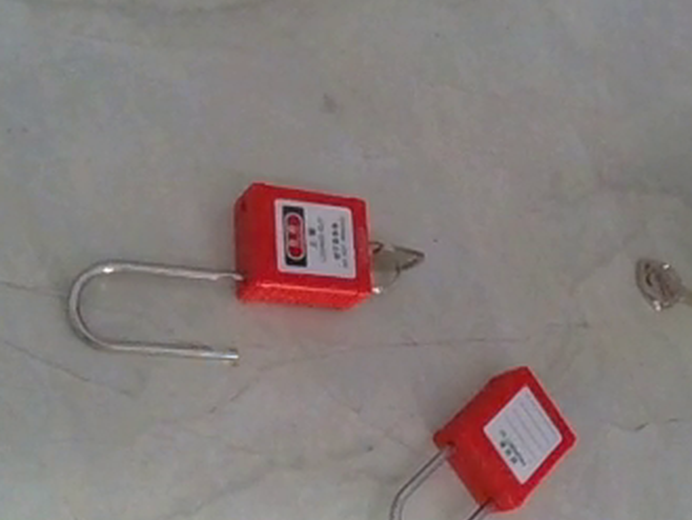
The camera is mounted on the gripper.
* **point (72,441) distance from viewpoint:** 25 centimetres
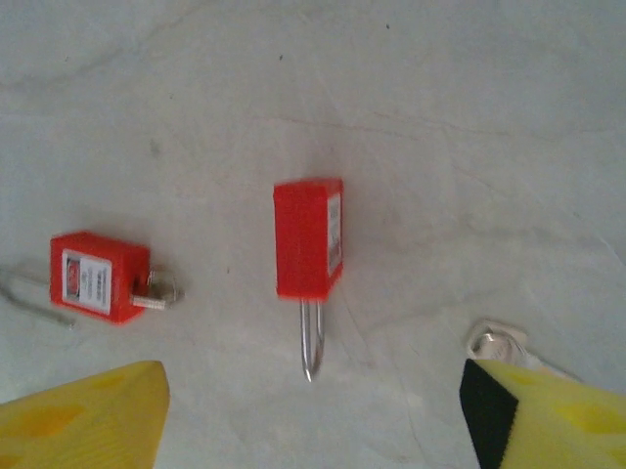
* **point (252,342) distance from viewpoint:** 20 centimetres
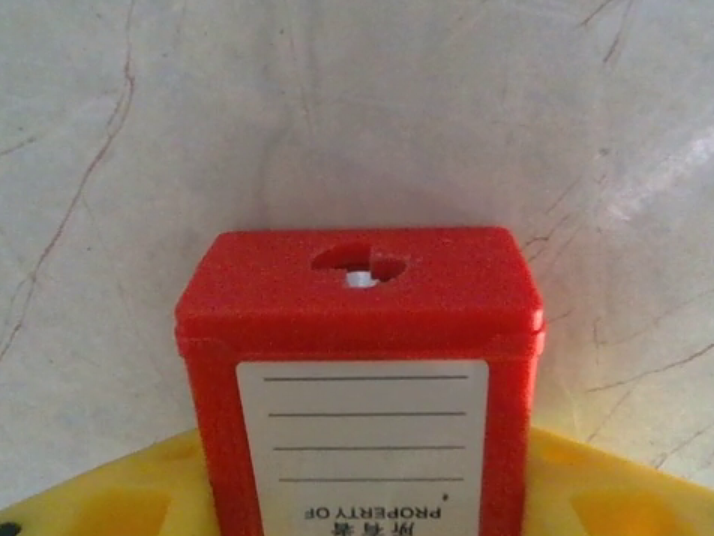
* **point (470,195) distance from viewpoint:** 7 centimetres
